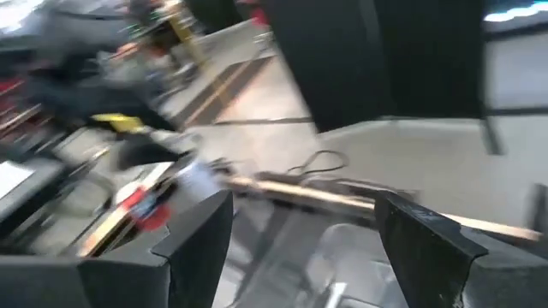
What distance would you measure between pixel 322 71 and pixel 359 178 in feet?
2.303

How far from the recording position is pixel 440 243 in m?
0.069

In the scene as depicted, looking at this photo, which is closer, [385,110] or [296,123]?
[385,110]

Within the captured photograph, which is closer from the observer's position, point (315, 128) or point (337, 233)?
point (337, 233)

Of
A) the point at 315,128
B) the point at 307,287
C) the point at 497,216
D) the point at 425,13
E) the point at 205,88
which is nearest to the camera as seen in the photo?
the point at 307,287

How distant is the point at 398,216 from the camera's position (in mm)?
88

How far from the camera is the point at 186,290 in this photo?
0.216ft

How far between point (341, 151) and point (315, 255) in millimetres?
1503

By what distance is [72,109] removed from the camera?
0.342m

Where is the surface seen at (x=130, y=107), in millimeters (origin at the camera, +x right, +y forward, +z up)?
(-212, 397, 71)

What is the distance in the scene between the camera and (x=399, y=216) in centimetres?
8.7

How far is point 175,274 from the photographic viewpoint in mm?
60

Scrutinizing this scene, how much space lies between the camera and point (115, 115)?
0.377 m

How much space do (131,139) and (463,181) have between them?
1.465m

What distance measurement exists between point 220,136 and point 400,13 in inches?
78.11

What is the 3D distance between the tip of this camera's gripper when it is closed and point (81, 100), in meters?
0.361

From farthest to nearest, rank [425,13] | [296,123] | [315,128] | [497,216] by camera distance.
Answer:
[296,123] > [315,128] > [425,13] > [497,216]

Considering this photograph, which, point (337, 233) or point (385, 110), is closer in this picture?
point (337, 233)

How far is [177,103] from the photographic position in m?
4.316

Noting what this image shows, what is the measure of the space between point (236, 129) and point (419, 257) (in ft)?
9.205

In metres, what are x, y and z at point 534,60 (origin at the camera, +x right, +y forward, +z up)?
(1.599, 1.717, 0.603)

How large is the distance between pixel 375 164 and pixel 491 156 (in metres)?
0.564

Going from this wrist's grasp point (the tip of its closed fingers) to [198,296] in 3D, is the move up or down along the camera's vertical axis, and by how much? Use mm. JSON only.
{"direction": "down", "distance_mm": 18}

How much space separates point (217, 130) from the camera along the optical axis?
3002 mm

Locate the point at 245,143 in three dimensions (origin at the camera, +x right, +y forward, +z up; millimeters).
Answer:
(-299, 2548, 124)

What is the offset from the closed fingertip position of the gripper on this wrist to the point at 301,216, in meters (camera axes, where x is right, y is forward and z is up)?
(0.033, 0.399, -0.090)

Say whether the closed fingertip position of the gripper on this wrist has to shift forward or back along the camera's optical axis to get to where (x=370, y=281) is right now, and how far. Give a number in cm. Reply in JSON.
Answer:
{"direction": "forward", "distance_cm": 26.2}
